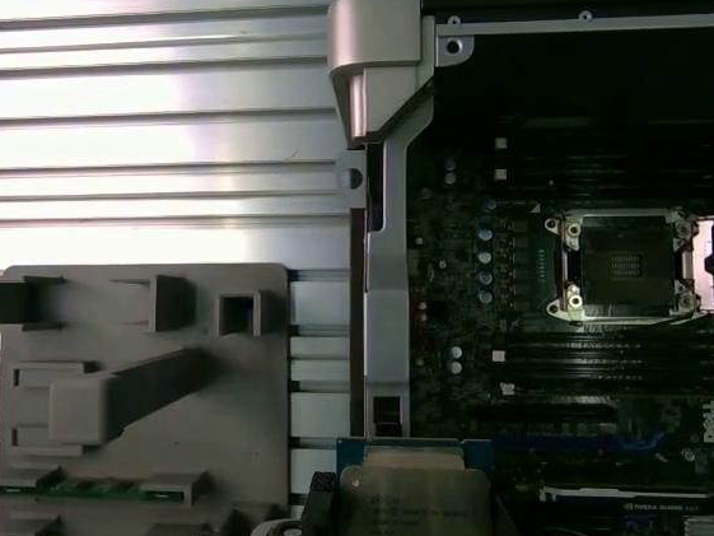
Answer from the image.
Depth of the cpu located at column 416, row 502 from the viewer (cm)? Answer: 13.2 centimeters.
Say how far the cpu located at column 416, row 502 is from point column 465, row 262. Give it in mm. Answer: 219 millimeters.
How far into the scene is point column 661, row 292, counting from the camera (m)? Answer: 0.325 meters.
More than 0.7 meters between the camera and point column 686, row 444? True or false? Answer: False.
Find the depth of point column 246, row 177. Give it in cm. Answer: 36.8 centimeters.
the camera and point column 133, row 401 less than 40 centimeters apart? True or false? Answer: True.
